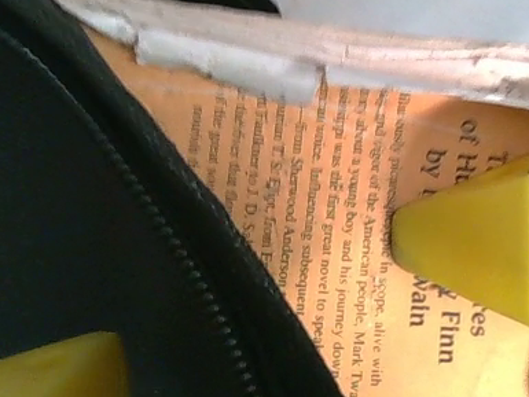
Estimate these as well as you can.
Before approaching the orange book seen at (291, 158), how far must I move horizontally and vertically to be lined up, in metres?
left: 0.009 m and up: 0.012 m
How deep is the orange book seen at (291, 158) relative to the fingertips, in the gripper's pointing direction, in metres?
0.051 m
